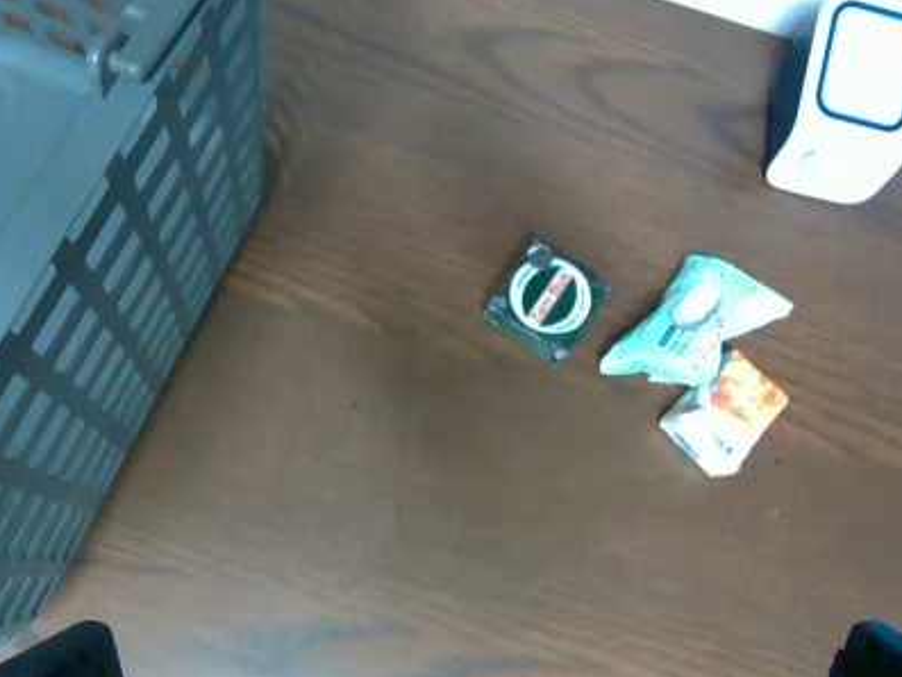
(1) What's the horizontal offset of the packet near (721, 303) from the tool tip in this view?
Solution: 0.168 m right
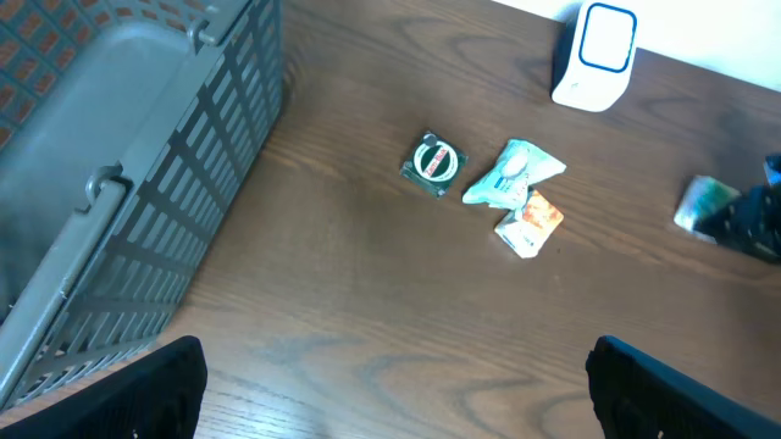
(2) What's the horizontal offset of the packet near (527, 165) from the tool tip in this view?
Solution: 0.168 m right
